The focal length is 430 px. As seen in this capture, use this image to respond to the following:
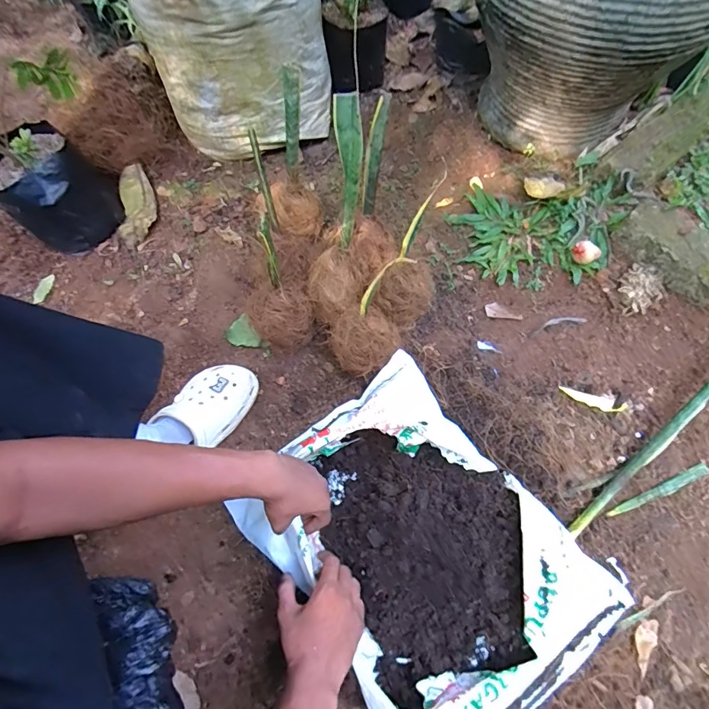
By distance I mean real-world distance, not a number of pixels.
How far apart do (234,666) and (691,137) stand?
110.5 centimetres

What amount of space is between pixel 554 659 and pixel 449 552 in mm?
171

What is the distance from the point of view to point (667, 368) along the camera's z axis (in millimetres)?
684

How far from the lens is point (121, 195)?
814 millimetres

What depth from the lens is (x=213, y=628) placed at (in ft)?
1.88

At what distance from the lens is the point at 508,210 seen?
0.79 metres

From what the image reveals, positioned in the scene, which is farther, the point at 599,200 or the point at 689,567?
the point at 599,200

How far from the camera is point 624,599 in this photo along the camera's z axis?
0.55m

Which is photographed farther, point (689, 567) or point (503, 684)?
point (689, 567)

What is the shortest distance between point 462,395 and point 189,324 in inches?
18.55

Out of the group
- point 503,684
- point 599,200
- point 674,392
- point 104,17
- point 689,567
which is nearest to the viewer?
point 503,684

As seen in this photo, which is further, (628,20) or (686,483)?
(686,483)

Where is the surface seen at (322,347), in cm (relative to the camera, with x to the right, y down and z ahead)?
(-5.4, -1.2, 71.8)

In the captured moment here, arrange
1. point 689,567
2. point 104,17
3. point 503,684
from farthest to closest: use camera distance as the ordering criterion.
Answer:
point 104,17
point 689,567
point 503,684

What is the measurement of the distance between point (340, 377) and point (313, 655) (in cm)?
37.3

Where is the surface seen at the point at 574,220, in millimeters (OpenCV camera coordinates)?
(382, -233, 751)

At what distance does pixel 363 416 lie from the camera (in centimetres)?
61.1

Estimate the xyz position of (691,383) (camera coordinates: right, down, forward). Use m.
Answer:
(0.524, 0.044, 0.671)

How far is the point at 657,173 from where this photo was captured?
723 mm

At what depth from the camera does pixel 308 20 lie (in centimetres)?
72.2

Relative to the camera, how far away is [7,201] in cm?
68.1

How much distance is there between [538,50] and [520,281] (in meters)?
0.34

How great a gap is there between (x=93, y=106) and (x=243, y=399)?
619 mm
